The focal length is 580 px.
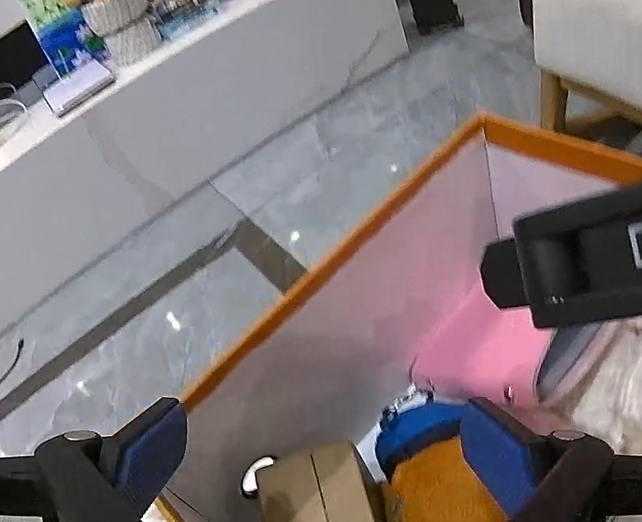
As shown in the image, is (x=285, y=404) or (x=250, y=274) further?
(x=250, y=274)

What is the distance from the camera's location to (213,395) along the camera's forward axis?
204 mm

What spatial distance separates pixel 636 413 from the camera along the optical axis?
18.0 centimetres

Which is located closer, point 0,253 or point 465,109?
point 0,253

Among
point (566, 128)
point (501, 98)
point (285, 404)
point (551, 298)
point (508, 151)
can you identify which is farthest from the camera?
point (501, 98)

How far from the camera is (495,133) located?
0.258 metres

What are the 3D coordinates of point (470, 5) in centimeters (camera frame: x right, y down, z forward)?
(42.9, -74.1, 154.1)

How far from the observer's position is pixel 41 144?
3.413 ft

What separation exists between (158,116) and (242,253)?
0.347m

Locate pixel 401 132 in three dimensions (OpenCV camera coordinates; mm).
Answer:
(168, -267, 1192)

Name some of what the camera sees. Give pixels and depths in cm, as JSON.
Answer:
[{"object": "orange-rimmed storage box", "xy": [388, 209], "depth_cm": 23.6}, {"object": "brown cardboard box", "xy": [322, 502], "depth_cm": 20.5}]

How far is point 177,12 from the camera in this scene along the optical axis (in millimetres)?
1173

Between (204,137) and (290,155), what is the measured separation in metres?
0.193

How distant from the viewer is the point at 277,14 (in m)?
1.189

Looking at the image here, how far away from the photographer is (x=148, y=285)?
110.1 centimetres

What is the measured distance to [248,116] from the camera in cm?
126.5

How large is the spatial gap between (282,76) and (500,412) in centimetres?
123.1

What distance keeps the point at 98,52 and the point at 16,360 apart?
70.4 cm
